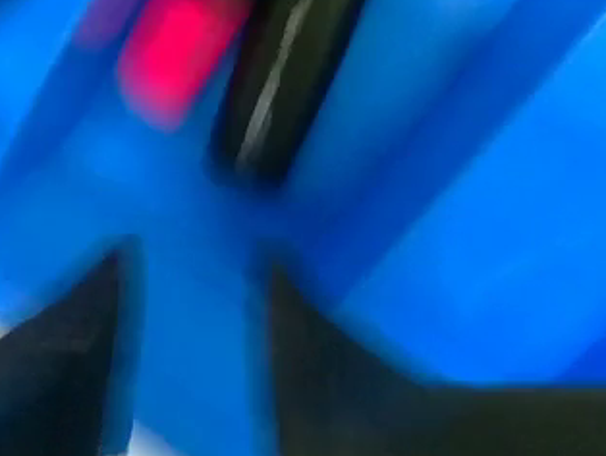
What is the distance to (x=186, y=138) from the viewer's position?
8.52 inches

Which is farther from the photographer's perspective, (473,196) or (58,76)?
(473,196)

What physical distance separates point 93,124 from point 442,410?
0.20m

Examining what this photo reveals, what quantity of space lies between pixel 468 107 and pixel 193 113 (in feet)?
0.25

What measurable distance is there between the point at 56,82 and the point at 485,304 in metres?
0.14

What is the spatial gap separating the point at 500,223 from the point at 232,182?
7.7 centimetres

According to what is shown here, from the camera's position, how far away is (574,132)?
208 millimetres

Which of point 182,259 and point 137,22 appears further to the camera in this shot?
point 182,259

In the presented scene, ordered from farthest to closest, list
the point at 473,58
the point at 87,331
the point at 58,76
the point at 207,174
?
the point at 207,174 > the point at 473,58 > the point at 58,76 > the point at 87,331

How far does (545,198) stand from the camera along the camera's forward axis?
21.6cm

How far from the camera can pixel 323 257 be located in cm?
21.0

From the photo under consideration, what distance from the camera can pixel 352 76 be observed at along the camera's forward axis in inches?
8.10

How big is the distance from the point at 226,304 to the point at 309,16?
0.08 metres

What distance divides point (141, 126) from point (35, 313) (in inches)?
4.85

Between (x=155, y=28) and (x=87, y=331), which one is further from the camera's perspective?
(x=155, y=28)

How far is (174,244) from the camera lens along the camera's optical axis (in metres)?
0.21

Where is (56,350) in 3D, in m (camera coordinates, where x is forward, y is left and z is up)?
(0.088, 0.029, -0.014)

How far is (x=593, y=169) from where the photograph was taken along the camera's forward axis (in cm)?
21.2

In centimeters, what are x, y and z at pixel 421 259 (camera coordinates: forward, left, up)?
(22.7, -3.4, -0.9)

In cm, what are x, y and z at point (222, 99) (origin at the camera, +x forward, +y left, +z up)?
(19.6, 2.1, 3.4)

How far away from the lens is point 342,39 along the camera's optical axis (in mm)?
184

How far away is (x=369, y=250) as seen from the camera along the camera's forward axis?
183mm

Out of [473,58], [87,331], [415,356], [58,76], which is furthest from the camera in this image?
[415,356]
